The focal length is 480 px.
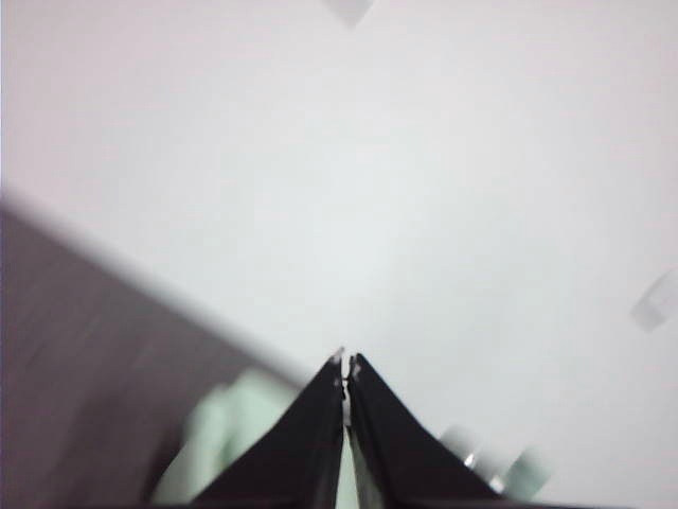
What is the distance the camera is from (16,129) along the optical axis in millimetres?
627

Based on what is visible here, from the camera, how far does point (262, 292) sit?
0.764 metres

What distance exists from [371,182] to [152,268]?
35.2 centimetres

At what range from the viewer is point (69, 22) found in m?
0.620

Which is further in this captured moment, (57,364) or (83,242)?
(83,242)

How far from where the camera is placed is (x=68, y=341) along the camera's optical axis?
1.623ft

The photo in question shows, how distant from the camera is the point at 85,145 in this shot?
649mm

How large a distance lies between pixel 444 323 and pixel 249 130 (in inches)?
17.85

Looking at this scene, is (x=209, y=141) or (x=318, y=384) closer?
(x=318, y=384)

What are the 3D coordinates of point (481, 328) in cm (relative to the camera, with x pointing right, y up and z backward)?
(23.6, -12.9, -84.7)

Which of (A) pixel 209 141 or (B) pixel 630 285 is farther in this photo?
(B) pixel 630 285

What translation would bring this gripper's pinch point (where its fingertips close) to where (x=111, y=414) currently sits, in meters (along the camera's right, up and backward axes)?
(-0.215, -0.115, -0.317)

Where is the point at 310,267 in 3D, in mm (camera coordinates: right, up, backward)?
(-58, -21, -769)

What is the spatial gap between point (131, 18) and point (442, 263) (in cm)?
57.3

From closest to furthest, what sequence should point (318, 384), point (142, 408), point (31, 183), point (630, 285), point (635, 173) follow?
point (318, 384), point (142, 408), point (31, 183), point (635, 173), point (630, 285)

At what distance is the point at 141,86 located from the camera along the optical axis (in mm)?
651

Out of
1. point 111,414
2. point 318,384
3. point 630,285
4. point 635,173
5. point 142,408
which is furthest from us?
point 630,285

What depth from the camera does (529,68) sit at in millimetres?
737

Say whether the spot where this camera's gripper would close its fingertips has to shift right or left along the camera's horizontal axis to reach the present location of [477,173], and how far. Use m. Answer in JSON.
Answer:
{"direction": "right", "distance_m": 0.206}

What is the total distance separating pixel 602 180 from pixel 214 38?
643mm

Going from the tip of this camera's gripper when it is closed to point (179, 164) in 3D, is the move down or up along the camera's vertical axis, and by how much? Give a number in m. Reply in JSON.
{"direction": "up", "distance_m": 0.157}

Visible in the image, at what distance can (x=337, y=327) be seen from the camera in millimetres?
809

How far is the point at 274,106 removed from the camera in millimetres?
690

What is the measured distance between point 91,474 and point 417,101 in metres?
0.612

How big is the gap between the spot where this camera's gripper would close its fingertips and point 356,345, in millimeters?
713

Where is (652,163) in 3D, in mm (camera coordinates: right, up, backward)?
(512, 153, -812)

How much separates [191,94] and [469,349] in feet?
2.009
